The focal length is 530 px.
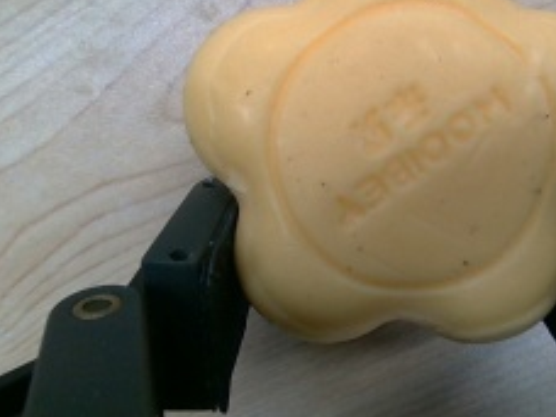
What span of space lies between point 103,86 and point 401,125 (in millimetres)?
71

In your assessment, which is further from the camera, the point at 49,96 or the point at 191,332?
the point at 49,96

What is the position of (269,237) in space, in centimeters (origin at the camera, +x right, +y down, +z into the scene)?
(-0.1, 0.4, 7.0)

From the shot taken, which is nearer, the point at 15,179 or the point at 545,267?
the point at 545,267

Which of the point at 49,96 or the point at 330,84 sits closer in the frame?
the point at 330,84

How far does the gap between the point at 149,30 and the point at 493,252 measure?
7.8 cm

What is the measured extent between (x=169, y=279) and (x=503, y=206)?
0.044m

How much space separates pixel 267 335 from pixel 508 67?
0.252ft

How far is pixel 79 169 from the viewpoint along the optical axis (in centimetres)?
11.4

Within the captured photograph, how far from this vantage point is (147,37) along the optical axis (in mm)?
107

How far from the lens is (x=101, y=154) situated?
11.3cm

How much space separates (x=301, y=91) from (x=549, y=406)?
92mm

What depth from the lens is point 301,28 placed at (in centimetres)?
6.6

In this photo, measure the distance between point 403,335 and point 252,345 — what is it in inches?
1.28

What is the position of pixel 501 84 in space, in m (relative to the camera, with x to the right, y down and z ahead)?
(0.026, -0.015, 0.059)

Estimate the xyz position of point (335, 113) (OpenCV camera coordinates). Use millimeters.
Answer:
(7, -11, 63)

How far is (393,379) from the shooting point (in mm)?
113

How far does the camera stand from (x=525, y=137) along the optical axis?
61mm

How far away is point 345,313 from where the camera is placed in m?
0.069

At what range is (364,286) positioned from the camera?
2.63 inches

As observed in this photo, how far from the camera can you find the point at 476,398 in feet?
0.364
